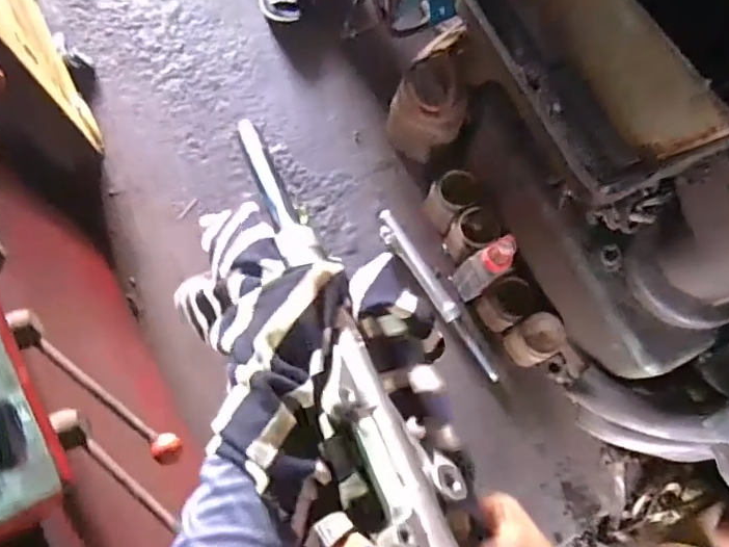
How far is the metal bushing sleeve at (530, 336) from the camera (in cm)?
127.9
